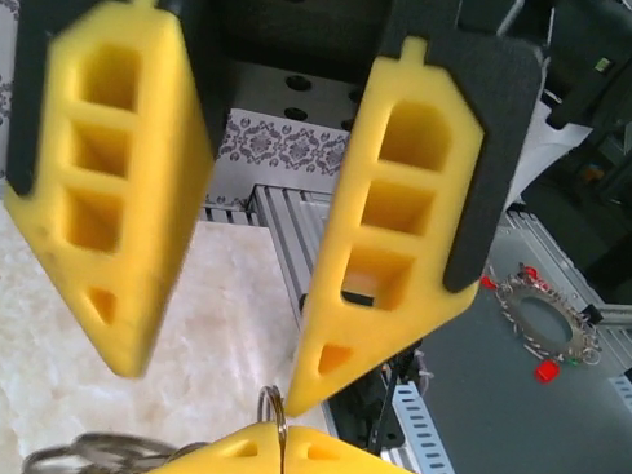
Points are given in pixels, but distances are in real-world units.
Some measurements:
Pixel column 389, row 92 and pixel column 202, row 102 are 4.0 cm apart.
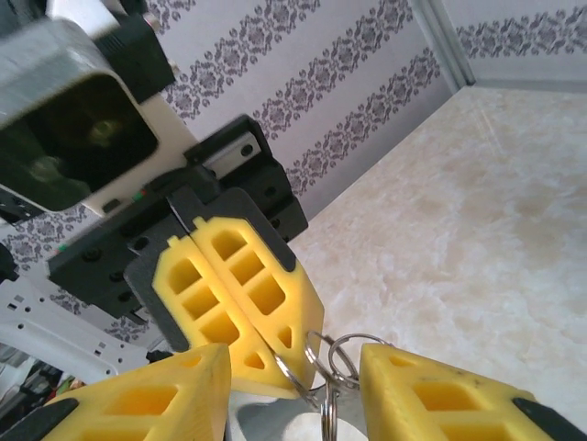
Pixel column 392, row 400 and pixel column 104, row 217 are 12.4 cm apart.
